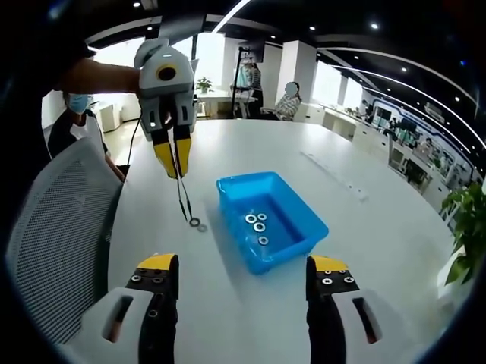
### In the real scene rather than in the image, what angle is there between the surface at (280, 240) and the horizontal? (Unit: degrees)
1 deg

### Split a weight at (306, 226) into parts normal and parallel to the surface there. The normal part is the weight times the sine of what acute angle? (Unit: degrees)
8 deg

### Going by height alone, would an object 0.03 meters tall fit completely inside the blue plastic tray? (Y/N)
Y

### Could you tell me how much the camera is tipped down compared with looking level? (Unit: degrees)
35 deg

